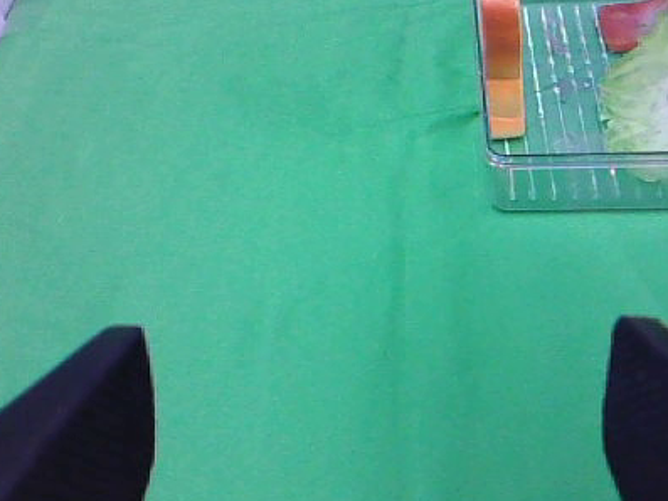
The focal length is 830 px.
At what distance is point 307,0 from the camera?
551 mm

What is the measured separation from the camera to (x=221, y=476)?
37.2 cm

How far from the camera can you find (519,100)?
0.434 m

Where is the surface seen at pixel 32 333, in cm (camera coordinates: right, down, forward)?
(-14.6, 3.9, 42.1)

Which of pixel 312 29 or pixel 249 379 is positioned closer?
pixel 249 379

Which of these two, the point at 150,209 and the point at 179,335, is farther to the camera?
the point at 150,209

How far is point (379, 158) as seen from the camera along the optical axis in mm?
465

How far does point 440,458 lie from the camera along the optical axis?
36.7 centimetres

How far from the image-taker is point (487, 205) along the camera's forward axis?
43.9 cm

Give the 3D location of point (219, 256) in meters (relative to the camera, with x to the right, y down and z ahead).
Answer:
(-0.059, 0.003, 0.437)

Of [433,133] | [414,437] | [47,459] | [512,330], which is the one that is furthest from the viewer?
[433,133]

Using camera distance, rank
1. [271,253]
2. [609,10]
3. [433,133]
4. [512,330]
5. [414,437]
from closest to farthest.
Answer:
1. [414,437]
2. [512,330]
3. [271,253]
4. [433,133]
5. [609,10]

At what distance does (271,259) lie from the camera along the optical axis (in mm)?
433

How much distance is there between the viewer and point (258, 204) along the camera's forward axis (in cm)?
45.4

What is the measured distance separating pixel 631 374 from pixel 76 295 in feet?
1.191

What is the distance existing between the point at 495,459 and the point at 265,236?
16.3 cm

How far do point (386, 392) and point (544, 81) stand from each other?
220mm

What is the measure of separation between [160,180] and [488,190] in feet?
0.600

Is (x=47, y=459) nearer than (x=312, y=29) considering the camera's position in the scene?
Yes

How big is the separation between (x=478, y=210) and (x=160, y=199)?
17.4 cm

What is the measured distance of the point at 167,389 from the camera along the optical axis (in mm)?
397

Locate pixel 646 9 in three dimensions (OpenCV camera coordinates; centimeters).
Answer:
(19.6, -15.1, 50.2)
